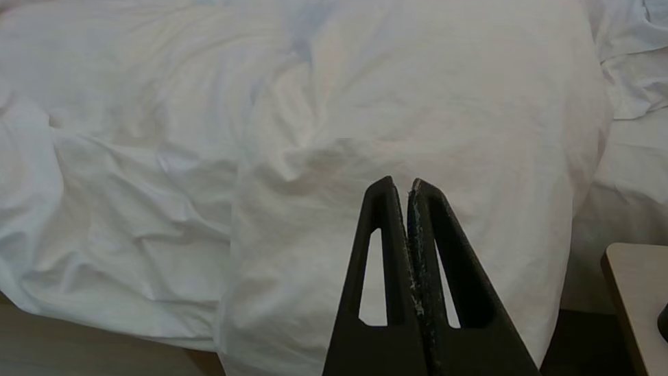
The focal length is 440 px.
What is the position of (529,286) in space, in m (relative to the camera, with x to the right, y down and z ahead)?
(0.180, 0.091, 0.389)

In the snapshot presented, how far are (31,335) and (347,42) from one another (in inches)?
36.77

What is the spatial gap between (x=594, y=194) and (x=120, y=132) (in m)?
0.551

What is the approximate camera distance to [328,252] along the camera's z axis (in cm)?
42.1

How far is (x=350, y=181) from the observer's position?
1.379 feet

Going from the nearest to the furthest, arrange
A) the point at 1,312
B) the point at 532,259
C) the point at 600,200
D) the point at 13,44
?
1. the point at 532,259
2. the point at 600,200
3. the point at 13,44
4. the point at 1,312

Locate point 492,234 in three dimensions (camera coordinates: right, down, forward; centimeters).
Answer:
(14.6, 4.3, 39.5)

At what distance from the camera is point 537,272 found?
1.286 ft

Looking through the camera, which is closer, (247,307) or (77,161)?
(247,307)

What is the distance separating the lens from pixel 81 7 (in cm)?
68.8

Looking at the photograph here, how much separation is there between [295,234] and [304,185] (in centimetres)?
4.8

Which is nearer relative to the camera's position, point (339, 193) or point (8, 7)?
point (339, 193)

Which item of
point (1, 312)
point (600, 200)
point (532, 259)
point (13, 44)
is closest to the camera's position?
point (532, 259)

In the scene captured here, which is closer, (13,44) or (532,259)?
(532,259)

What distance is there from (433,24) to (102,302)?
464mm

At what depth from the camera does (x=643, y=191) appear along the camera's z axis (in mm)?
465

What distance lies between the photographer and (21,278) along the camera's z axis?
46.3 cm

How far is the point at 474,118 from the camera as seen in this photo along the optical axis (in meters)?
0.422

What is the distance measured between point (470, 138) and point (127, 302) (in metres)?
0.406

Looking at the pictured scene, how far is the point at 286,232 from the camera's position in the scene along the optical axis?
1.408 feet

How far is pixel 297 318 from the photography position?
16.41 inches

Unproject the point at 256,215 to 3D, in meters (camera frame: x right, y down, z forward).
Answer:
(-0.073, 0.026, 0.428)

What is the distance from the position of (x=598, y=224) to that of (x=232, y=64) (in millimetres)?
478
